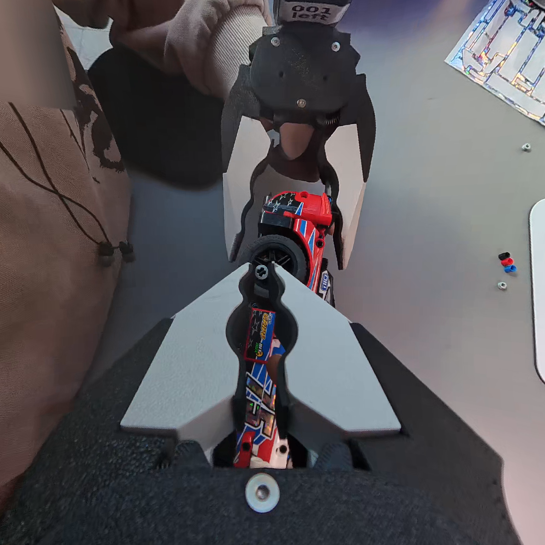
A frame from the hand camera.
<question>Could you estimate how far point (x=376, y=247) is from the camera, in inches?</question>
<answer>About 13.1 inches</answer>
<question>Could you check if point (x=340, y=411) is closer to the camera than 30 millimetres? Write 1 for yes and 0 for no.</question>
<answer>0</answer>
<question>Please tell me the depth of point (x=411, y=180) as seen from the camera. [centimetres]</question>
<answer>About 35.5 centimetres</answer>
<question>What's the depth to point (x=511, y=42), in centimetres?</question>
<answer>About 41.1 centimetres</answer>
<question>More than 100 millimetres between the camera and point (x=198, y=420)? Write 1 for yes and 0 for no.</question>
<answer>0</answer>
